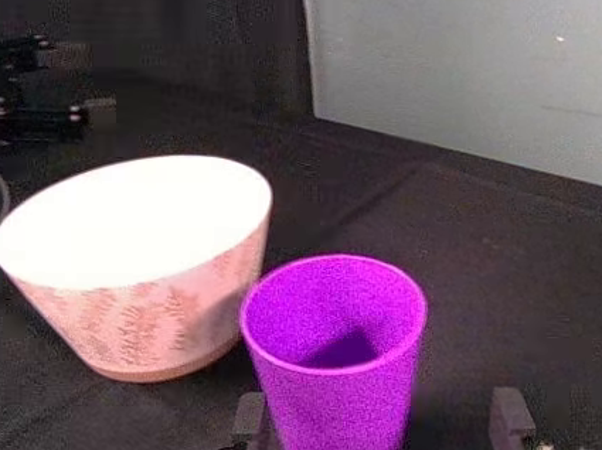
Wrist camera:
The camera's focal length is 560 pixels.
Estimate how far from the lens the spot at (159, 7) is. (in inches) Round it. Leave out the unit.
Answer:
34
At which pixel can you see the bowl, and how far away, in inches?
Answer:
(143, 307), 10 inches
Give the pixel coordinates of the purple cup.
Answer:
(330, 372)
